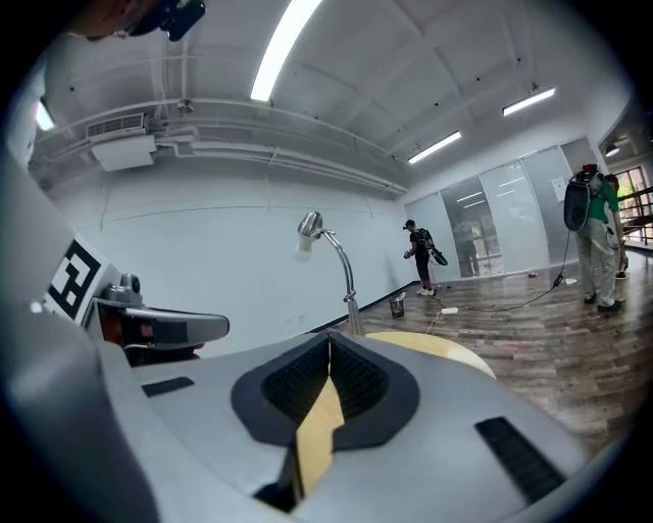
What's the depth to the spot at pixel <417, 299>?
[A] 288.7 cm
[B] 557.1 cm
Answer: [A] 288.7 cm
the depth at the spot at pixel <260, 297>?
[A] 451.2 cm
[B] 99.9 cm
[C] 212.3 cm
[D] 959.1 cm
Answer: [C] 212.3 cm
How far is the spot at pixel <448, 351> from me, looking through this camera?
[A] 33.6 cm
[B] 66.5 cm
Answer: [A] 33.6 cm
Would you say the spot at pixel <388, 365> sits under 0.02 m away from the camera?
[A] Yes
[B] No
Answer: [B] No
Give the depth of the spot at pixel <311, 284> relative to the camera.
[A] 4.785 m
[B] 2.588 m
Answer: [B] 2.588 m
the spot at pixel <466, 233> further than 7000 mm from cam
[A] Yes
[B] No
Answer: [B] No
